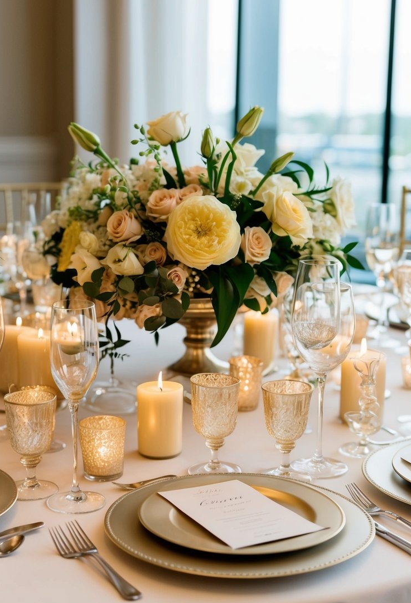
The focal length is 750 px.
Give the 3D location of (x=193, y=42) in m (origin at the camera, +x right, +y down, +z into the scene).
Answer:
(-0.06, -1.34, 3.89)

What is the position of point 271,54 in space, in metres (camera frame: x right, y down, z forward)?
(0.40, -1.48, 4.49)

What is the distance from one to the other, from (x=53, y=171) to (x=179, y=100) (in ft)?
3.12

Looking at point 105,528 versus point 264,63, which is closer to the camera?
point 105,528

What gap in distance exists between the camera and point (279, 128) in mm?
4603

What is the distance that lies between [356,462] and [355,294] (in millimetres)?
993

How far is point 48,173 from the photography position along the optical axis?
4.41m

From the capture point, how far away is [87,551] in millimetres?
836

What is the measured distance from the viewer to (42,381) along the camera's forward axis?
1326 mm

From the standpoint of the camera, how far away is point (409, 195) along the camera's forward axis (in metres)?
4.40

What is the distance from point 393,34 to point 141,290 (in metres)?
3.02

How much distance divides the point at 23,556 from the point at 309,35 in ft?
13.1

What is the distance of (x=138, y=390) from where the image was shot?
3.76 feet

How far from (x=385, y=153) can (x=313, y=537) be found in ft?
11.2

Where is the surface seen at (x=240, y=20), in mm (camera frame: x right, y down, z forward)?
(213, -1707, 4556)

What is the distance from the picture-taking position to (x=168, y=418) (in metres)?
1.12

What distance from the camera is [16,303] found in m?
2.01

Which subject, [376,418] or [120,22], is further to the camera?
[120,22]

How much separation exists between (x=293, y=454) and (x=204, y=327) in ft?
1.28

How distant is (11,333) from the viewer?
4.59 ft

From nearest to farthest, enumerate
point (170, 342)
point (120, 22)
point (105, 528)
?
point (105, 528) → point (170, 342) → point (120, 22)

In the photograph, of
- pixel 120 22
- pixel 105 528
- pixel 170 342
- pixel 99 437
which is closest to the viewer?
pixel 105 528

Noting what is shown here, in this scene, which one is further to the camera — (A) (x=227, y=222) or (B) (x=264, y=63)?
(B) (x=264, y=63)
